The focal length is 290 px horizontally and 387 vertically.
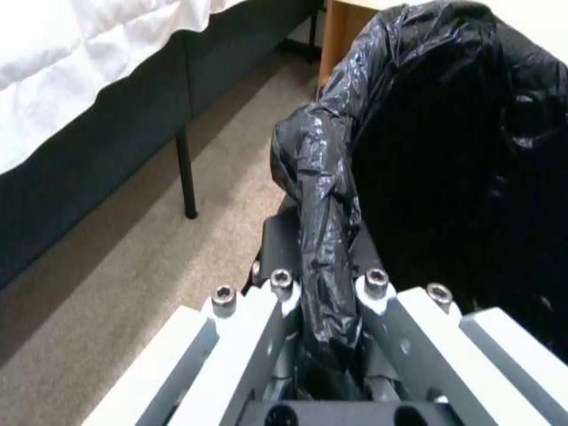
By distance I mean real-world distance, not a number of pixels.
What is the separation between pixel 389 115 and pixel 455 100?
4.4 centimetres

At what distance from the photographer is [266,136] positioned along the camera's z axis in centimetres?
92.8

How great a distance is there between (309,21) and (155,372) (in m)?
1.49

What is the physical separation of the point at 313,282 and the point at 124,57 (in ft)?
1.06

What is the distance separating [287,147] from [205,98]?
0.52m

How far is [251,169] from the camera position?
0.81m

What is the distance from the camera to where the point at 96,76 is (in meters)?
0.28

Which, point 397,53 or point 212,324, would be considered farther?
point 397,53

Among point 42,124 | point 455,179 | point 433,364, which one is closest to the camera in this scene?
point 433,364

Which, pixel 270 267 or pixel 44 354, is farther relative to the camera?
pixel 44 354

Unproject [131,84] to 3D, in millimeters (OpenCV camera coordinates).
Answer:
(-208, -131, 395)

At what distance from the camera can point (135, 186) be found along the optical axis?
0.73m

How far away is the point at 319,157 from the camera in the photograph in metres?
0.10

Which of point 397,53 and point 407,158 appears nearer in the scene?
point 397,53

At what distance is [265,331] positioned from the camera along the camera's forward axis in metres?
0.07

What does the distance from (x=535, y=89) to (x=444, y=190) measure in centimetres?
6.5

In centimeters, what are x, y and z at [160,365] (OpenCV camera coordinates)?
(-2.9, 2.7, 6.8)

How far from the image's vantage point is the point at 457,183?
19.9cm

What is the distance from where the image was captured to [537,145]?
17.6 centimetres

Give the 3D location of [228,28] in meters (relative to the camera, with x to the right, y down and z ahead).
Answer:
(-0.112, -0.285, 0.597)

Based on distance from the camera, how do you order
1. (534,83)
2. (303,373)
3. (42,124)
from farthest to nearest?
(42,124), (534,83), (303,373)

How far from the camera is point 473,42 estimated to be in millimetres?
148

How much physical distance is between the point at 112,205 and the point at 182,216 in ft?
0.56
